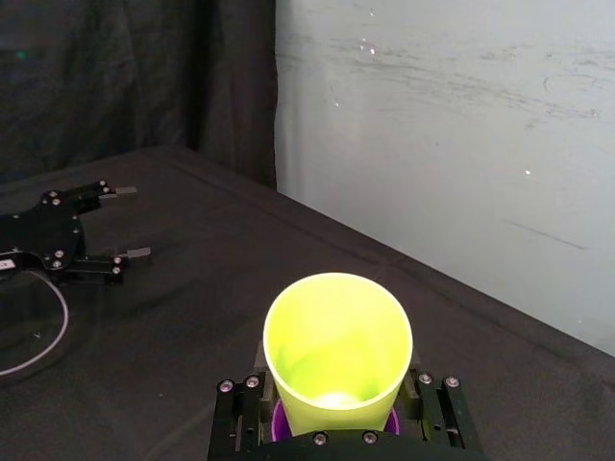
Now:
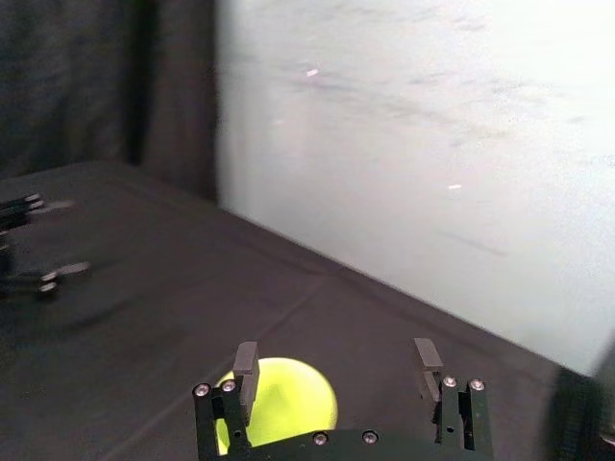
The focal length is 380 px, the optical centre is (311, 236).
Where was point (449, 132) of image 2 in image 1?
[524, 112]
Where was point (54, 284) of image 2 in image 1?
[120, 268]
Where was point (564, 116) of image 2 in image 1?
out of view
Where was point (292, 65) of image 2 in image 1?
[351, 45]
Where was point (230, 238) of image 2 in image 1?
[286, 224]
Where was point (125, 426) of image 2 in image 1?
[187, 408]
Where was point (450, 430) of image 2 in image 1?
on the gripper
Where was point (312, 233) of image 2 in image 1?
[368, 220]
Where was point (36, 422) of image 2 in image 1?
[108, 396]
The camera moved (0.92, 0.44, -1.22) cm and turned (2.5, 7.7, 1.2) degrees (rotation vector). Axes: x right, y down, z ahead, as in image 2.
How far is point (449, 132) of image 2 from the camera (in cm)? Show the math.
Match in image 1: (524, 112)
Lens distortion: small
Corrected for the turn = (524, 112) rotated by (-2.5, -7.7, -1.2) degrees = (457, 133)
Parallax in x = 457 - 449 = 8 px, too small to triangulate
Estimated depth ≈ 60.3 cm
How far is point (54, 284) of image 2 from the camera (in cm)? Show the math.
Match in image 1: (120, 268)
Lens distortion: small
Corrected for the turn = (120, 268) rotated by (-2.5, -7.7, -1.2) degrees = (51, 293)
Parallax in y = 293 - 284 = 9 px, too small to triangulate
Estimated depth ≈ 30.0 cm
